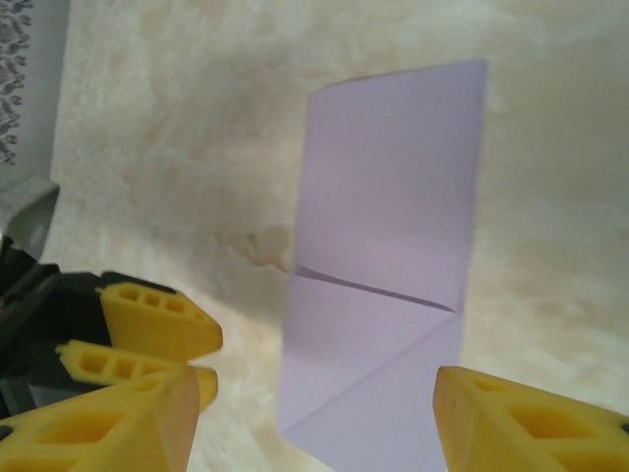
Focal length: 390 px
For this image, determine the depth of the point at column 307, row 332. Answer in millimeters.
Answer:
Approx. 213mm.
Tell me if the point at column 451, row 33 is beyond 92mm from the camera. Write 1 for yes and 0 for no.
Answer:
1
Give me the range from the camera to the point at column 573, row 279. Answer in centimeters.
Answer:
Approx. 13.3cm.
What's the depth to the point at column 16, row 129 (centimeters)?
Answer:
Approx. 57.9cm.
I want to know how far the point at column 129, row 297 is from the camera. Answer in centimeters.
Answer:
Approx. 20.1cm.
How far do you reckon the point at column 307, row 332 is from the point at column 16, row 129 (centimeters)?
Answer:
Approx. 61.9cm.
